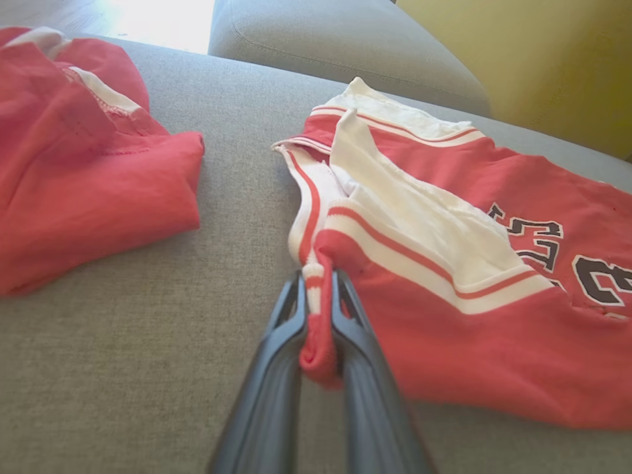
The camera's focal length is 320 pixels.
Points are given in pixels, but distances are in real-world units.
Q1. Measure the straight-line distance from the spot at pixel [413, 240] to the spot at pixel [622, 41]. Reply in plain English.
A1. As the crow flies, the spot at pixel [413, 240] to the spot at pixel [622, 41] is 737 mm.

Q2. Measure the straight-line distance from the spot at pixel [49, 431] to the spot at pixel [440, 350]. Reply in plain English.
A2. As the crow flies, the spot at pixel [49, 431] to the spot at pixel [440, 350] is 145 mm.

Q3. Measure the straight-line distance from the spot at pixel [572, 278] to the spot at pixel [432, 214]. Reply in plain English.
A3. As the crow flies, the spot at pixel [572, 278] to the spot at pixel [432, 214] is 114 mm.

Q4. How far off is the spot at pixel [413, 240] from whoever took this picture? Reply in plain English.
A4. The spot at pixel [413, 240] has a depth from the camera of 129 mm.

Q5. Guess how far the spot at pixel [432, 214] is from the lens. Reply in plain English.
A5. Along the camera's viewing axis, the spot at pixel [432, 214] is 184 mm out.

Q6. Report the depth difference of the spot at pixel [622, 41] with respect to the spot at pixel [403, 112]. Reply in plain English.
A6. Behind the spot at pixel [403, 112], at a greater camera distance, sits the spot at pixel [622, 41], by 237 mm.

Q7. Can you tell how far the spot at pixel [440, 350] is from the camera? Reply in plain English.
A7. The camera is separated from the spot at pixel [440, 350] by 130 mm.

